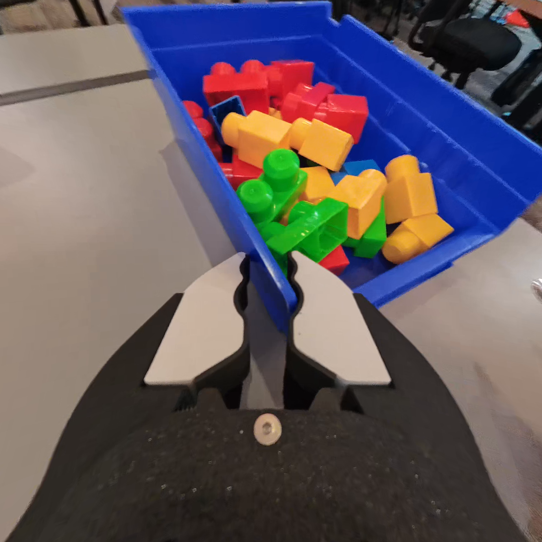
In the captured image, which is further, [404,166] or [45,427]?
[404,166]

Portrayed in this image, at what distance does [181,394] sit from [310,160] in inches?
9.06

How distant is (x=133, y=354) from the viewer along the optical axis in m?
0.069

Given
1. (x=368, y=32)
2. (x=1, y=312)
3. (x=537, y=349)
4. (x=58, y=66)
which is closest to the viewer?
(x=1, y=312)

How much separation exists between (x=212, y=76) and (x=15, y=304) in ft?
0.864

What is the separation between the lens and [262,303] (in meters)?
0.192

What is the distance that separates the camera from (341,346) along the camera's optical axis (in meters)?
0.072

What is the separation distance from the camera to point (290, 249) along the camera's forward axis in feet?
0.433

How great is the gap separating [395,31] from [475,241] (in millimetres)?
3513

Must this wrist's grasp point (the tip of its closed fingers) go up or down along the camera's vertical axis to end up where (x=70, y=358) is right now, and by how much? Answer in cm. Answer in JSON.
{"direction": "down", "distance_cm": 7.1}

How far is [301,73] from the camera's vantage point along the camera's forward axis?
10.06 inches

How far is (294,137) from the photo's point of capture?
22.1 cm

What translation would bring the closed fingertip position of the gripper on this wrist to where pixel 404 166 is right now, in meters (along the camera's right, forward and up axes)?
(0.126, 0.069, 0.088)

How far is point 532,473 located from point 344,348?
213 millimetres

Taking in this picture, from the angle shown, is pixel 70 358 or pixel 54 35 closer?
pixel 70 358

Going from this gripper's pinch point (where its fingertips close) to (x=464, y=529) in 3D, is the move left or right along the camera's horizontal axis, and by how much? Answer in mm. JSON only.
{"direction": "right", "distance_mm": 32}

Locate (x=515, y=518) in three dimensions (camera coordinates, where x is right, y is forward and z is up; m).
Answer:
(0.155, 0.144, -0.157)

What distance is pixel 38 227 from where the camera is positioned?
20.1 centimetres

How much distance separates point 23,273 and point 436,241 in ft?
1.128

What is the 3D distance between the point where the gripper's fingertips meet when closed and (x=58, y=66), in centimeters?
43.4

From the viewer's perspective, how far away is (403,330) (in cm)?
19.4

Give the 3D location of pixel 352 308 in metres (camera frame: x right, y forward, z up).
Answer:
(0.031, 0.086, -0.014)

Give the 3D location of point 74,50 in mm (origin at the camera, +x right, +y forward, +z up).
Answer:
(-290, 335, 325)

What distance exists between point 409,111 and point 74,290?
33.4cm

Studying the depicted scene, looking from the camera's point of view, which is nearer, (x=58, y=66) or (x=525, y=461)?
(x=525, y=461)

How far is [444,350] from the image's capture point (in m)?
0.190

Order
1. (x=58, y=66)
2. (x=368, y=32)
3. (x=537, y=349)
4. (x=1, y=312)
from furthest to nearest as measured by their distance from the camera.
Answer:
1. (x=58, y=66)
2. (x=368, y=32)
3. (x=537, y=349)
4. (x=1, y=312)
